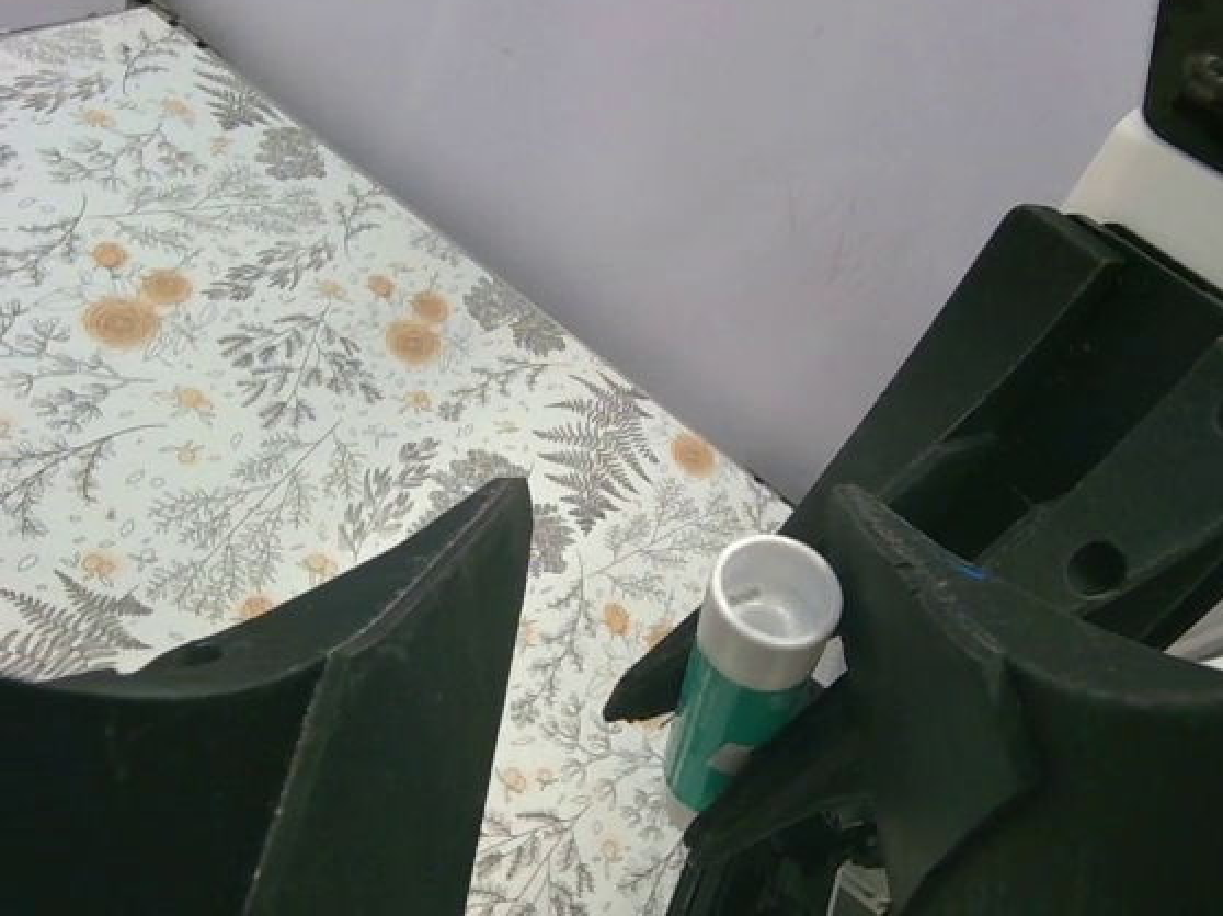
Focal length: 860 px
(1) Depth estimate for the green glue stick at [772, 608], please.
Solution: 12.2 centimetres
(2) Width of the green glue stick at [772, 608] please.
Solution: 1.8 centimetres
